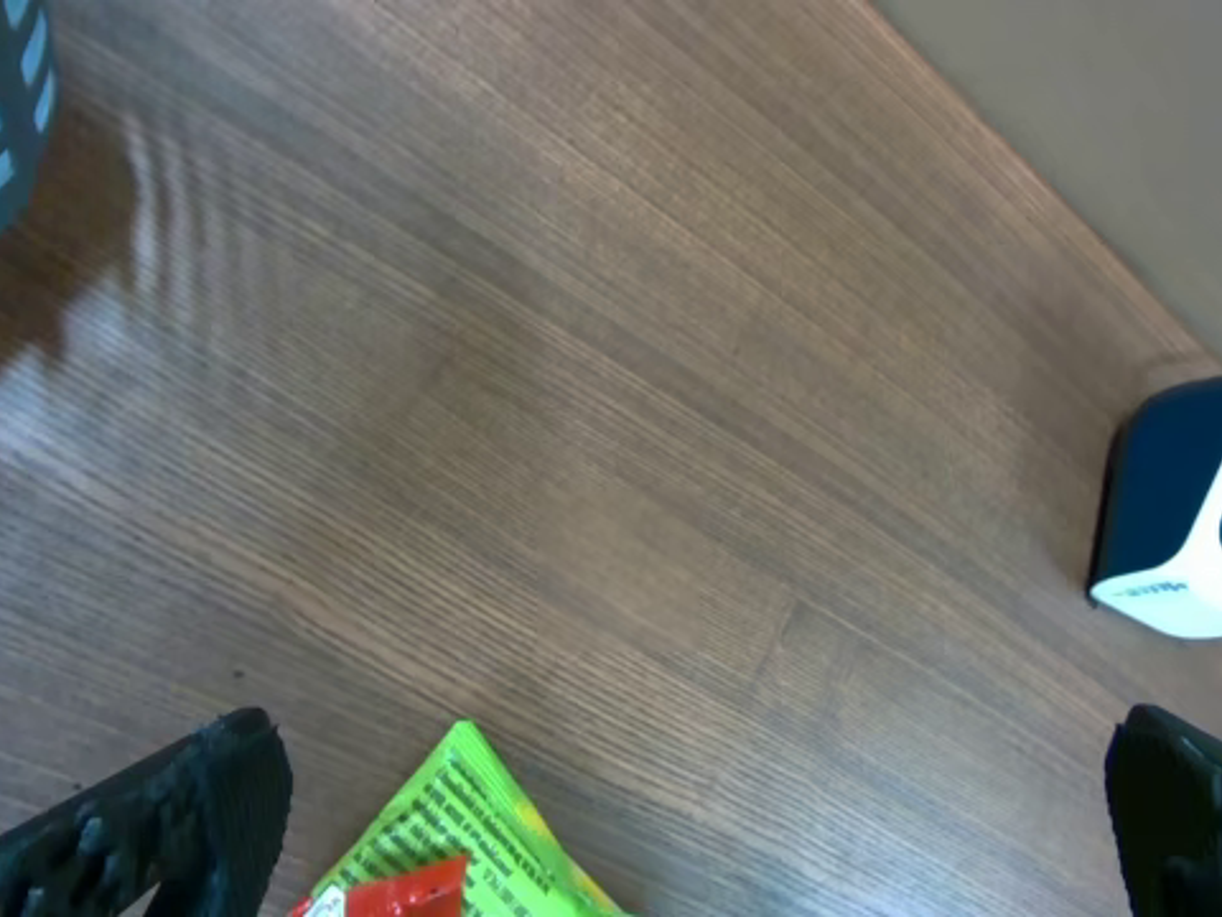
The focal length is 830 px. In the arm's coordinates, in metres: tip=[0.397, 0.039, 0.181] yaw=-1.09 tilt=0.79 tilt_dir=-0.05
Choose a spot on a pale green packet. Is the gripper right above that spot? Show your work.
Pale green packet: pixel (459, 811)
Spot straight below the gripper: (419, 672)
Error right in the picture ≈ 0.008 m
Error up in the picture ≈ -0.037 m
Picture right, in the arm's axes = (cos(yaw), sin(yaw)) = (cos(-1.09), sin(-1.09)) = (0.462, -0.887)
Picture up, in the arm's axes = (-sin(yaw), cos(yaw)) = (0.887, 0.462)
Move = error right · picture right + error up · picture up = 0.008 · (0.462, -0.887) + (-0.037) · (0.887, 0.462) = (-0.029, -0.024) m
New position = tip + move = (0.397, 0.039) + (-0.029, -0.024) = (0.368, 0.015) m
Length of the move = √((-0.029)² + (-0.024)²) = 0.038 m
Lined up (within 0.02 m)? 0.038 ≥ 0.02, so no
